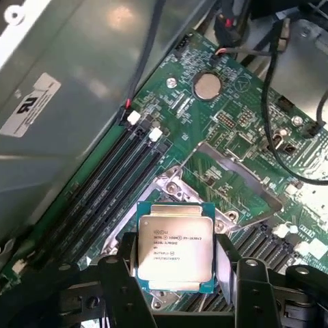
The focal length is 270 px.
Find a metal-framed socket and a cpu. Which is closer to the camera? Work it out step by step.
Metal-framed socket: at (177, 186), depth ≈ 20.7 cm
Cpu: at (175, 243), depth ≈ 14.1 cm
Comparison: 14.1 < 20.7
Answer: cpu
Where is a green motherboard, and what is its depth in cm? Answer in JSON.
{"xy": [237, 143], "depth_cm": 21.0}
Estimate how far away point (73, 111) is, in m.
0.147
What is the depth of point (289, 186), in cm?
20.5
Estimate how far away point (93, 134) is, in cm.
20.4
